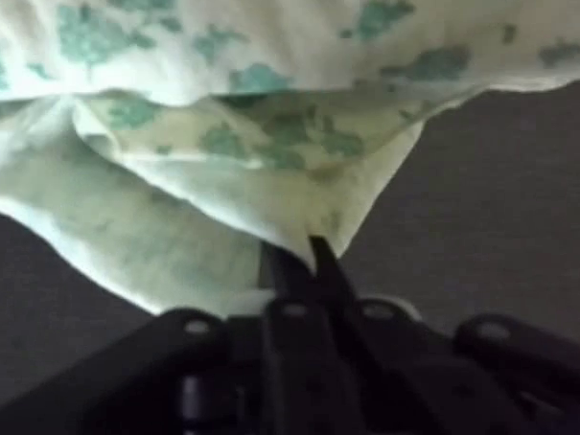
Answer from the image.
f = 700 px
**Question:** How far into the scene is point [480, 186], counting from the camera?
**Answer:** ~63.8 centimetres

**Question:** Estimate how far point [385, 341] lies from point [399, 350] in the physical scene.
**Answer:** ~0.4 centimetres

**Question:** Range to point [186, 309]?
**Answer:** ~12.2 centimetres

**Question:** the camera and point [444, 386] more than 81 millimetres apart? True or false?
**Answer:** true

